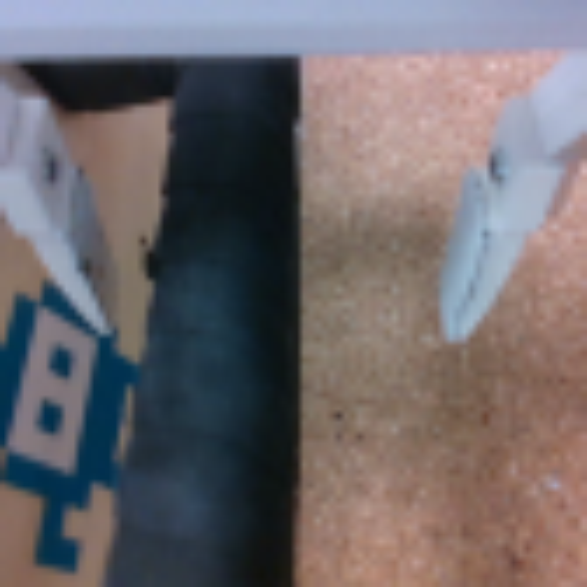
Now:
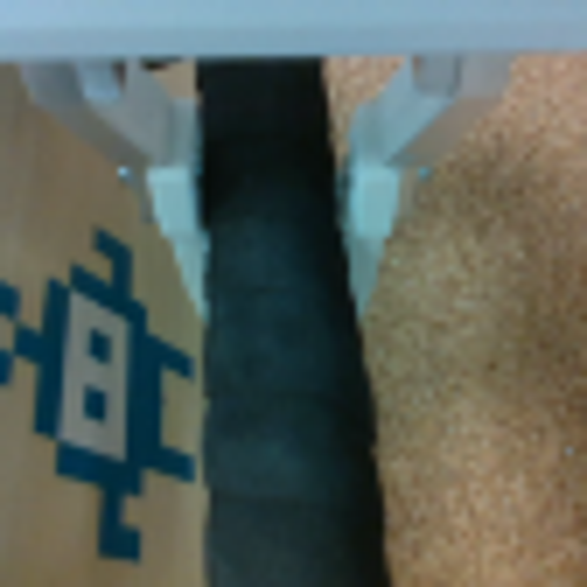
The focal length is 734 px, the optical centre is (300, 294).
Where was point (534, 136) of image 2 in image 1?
out of view
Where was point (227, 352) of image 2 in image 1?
moved
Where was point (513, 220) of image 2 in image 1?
out of view
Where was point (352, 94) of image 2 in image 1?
out of view
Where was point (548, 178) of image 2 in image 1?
out of view
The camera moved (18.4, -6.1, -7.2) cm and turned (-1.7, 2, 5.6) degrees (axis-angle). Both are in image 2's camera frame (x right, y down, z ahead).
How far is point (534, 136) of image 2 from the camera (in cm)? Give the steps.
Same point in image 1: out of view, so can't triangulate
Depth: about 28.8 cm
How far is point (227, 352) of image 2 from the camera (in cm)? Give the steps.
Same point in image 1: it moved, so can't triangulate
Depth: about 13.9 cm
